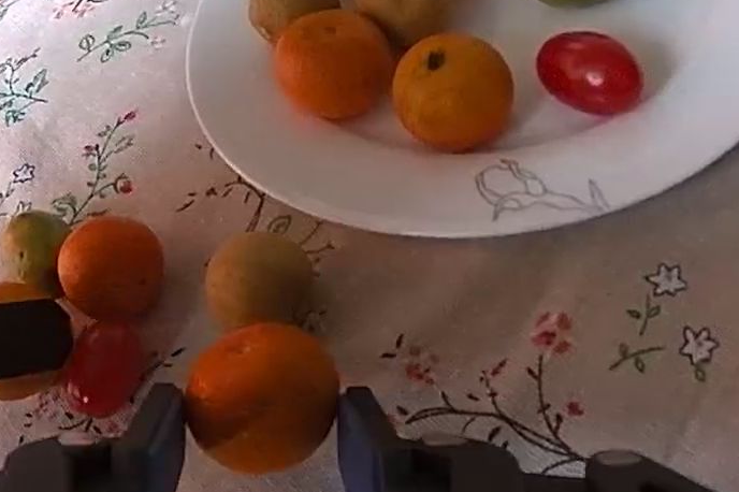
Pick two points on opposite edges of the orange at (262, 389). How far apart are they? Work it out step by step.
Actual size: about 2.6 cm
Opposite edges: (262, 323), (262, 473)
Size in the image = 473 - 323 = 150 px
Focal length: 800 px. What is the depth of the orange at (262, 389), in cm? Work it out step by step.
Depth = focal length * actual size / size in the image = 800 * 2.6 / 150 = 13.9 cm
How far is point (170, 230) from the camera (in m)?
0.240
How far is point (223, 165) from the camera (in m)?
0.248
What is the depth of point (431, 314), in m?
0.188
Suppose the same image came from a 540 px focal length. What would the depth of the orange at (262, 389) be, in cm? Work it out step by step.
Depth = focal length * actual size / size in the image = 540 * 2.6 / 150 = 9.4 cm
